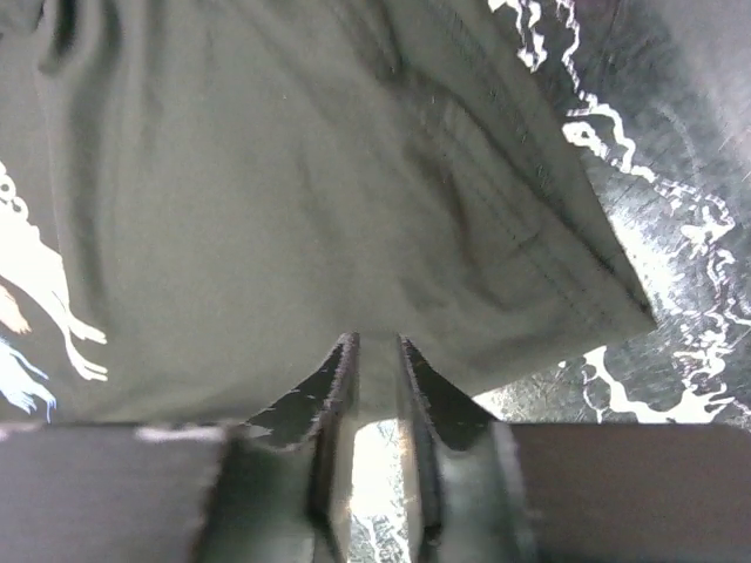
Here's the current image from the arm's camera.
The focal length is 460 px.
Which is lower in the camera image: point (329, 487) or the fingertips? In the camera image, point (329, 487) appears lower than the fingertips.
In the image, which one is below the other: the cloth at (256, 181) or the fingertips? In the image, the fingertips are below the cloth at (256, 181).
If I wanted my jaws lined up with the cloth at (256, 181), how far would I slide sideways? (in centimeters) Looks like 5.0 centimeters to the left.
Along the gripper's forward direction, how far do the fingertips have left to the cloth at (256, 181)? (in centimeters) 7.6 centimeters from the fingertips.
